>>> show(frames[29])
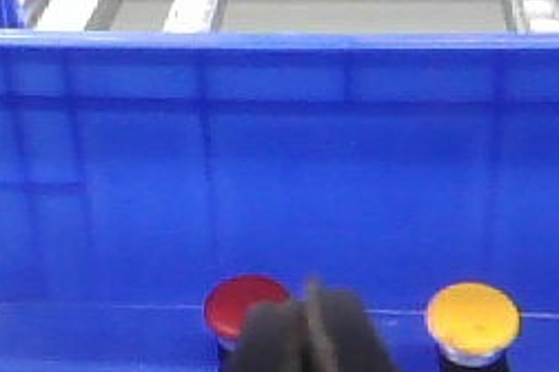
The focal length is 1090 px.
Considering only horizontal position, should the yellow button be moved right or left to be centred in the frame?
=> left
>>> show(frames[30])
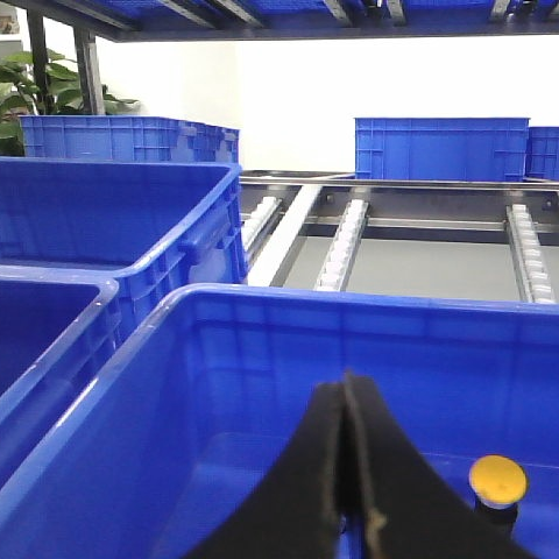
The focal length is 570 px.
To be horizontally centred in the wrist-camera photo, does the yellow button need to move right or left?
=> left
